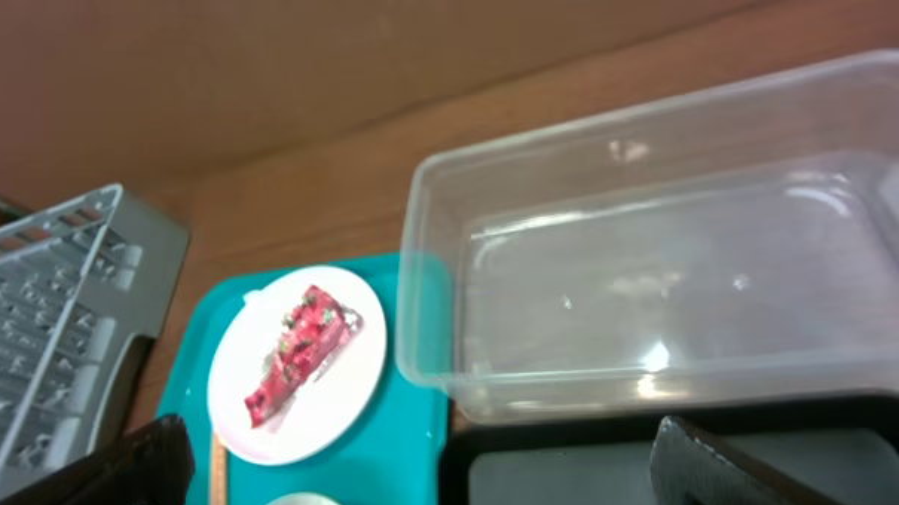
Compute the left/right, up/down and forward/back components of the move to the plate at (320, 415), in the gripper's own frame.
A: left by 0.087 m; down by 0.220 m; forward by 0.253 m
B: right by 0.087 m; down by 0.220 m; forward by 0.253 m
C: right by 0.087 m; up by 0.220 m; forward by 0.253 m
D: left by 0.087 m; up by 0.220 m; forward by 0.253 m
A
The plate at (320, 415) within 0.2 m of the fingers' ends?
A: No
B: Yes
A
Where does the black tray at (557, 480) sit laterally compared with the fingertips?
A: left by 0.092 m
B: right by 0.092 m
B
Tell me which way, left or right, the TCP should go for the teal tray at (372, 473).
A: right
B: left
B
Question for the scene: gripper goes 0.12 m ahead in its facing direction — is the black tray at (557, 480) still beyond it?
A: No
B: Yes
B
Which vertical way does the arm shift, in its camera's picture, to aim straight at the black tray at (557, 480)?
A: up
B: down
B
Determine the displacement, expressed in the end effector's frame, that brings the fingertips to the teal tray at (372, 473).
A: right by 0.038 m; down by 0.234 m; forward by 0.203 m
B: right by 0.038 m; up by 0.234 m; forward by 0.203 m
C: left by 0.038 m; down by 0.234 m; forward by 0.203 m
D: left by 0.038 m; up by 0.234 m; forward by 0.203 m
C
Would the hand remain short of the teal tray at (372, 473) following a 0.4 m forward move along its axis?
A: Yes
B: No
B
